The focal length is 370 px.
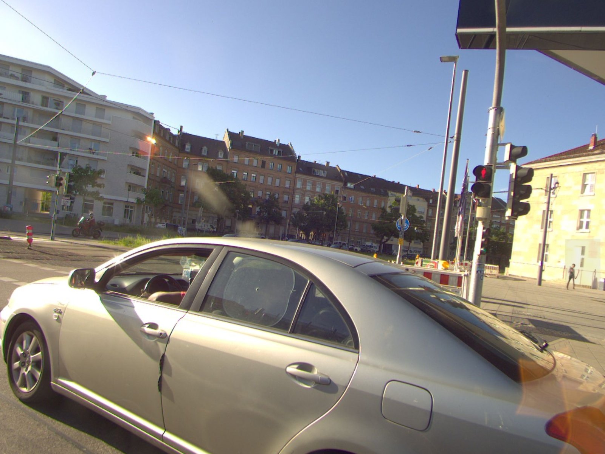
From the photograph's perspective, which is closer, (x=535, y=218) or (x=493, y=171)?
(x=493, y=171)

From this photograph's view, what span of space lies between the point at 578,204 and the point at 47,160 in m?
69.5

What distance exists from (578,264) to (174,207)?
2653 inches

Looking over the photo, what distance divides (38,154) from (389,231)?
64.2 metres

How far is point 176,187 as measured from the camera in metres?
77.3

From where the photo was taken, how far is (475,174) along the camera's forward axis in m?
6.29

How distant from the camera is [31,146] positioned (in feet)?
177

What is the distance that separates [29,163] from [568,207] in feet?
232

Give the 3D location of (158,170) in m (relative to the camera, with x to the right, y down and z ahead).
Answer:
(-26.88, -10.01, 68.64)

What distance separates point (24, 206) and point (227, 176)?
31030 mm

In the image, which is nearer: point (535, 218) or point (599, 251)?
point (599, 251)

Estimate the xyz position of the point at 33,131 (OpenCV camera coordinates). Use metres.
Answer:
(-40.70, -13.79, 55.41)

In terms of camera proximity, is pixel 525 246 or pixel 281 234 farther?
pixel 281 234

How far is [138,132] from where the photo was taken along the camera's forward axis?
60.6m

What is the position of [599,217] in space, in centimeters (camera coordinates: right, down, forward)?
(2822, -85, 3647)

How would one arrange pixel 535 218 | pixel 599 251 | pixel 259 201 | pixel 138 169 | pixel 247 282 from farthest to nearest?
pixel 259 201, pixel 138 169, pixel 535 218, pixel 599 251, pixel 247 282

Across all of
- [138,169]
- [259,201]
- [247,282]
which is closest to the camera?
[247,282]

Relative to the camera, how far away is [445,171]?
14.3 meters

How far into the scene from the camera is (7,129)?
174 ft

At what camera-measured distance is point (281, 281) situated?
293 centimetres

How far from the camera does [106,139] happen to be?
58.5 metres

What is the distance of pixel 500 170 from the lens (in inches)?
257

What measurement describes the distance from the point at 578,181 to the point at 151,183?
202ft
